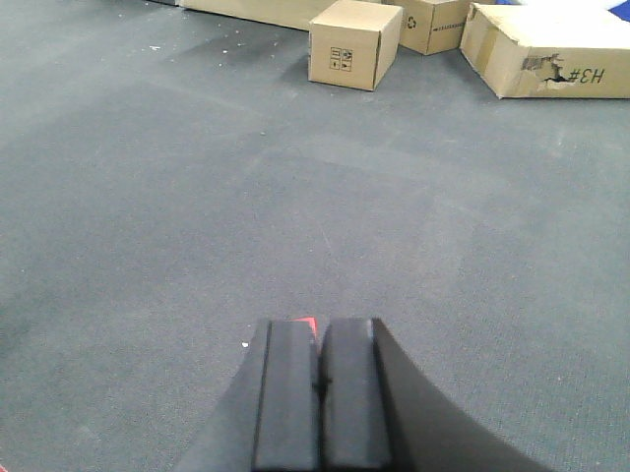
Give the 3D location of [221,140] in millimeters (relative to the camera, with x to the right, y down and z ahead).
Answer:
(-125, -107, 658)

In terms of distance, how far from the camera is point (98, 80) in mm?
800

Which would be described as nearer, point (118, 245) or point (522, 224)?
point (118, 245)

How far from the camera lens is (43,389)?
1.173 feet

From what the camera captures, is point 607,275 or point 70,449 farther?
point 607,275

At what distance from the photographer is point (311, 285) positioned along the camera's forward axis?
0.447 metres

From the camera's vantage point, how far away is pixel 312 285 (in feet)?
1.466

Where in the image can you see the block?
(310,321)

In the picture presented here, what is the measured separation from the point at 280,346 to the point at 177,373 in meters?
0.302

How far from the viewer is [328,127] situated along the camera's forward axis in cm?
69.1

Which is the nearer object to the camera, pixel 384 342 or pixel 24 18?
pixel 384 342

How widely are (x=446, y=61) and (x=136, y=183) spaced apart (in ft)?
1.975

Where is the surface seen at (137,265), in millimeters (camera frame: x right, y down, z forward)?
(-168, 43, 463)

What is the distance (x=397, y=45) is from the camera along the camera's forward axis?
87.3 centimetres

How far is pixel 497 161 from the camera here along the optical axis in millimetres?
625

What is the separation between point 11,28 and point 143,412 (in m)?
0.958

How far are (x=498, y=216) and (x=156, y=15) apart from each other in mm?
880

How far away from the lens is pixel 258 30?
3.276 feet
